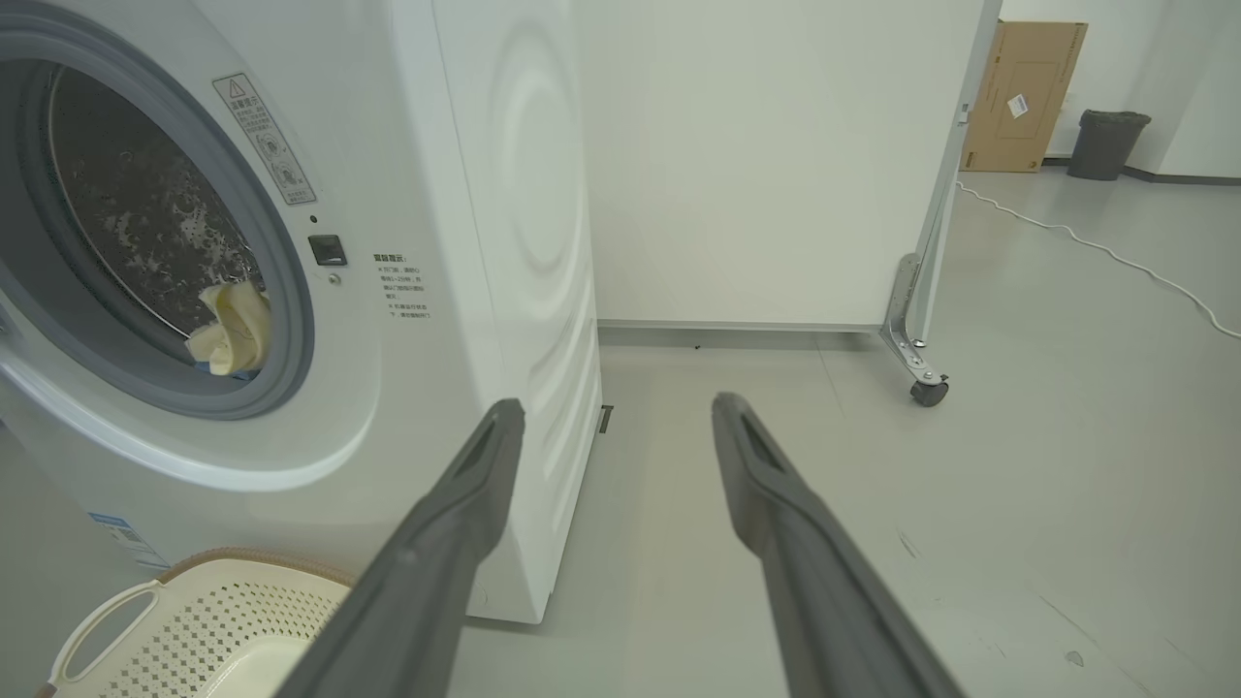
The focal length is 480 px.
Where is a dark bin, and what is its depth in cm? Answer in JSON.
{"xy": [1105, 144], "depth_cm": 227.3}
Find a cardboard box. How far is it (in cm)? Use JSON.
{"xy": [1018, 97], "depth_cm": 211.9}
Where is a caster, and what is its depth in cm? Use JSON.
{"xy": [924, 392], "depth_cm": 86.8}
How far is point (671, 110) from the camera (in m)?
0.813
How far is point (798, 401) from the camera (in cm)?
91.1
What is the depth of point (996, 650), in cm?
51.3
